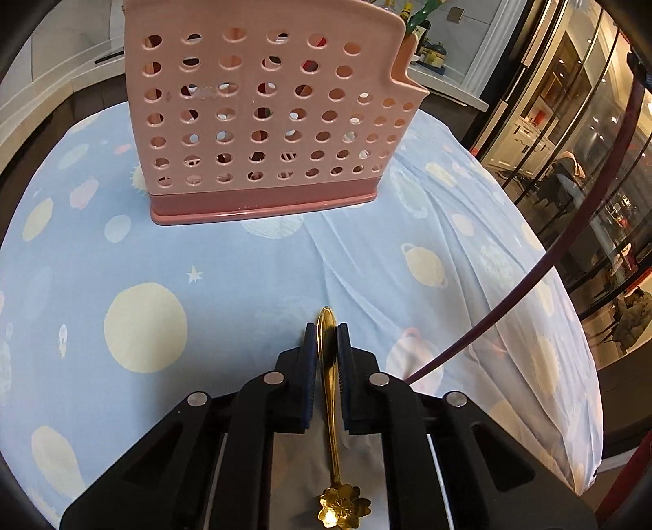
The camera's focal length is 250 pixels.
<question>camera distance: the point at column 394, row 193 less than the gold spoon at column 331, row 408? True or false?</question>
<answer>false</answer>
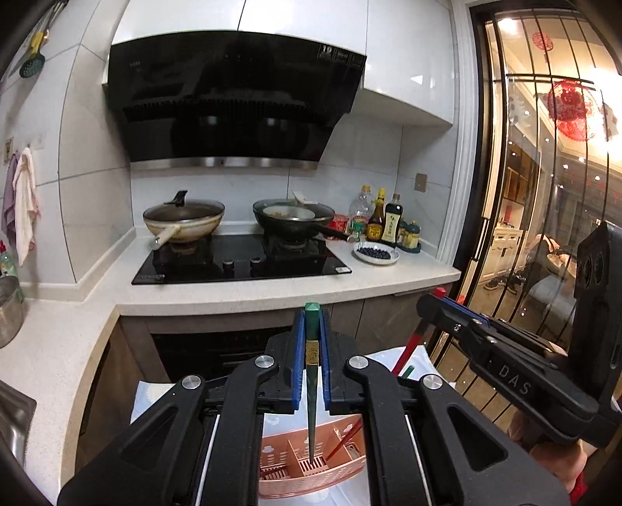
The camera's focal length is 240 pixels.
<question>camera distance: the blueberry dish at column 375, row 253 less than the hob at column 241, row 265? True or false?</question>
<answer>false</answer>
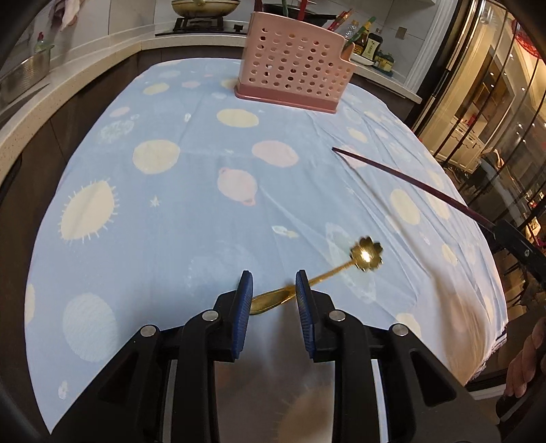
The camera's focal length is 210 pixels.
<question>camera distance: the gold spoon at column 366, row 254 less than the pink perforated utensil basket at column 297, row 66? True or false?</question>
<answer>true</answer>
